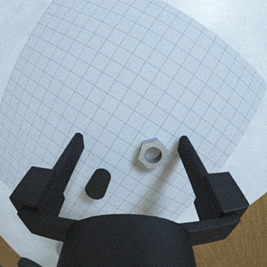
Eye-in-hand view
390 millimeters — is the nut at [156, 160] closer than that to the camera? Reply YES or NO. YES
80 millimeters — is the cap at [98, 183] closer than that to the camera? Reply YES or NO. NO
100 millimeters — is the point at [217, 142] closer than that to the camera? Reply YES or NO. NO
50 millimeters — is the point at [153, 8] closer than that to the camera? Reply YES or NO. NO
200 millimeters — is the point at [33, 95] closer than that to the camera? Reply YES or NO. YES
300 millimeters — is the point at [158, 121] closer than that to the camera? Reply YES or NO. YES
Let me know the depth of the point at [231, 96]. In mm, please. 148
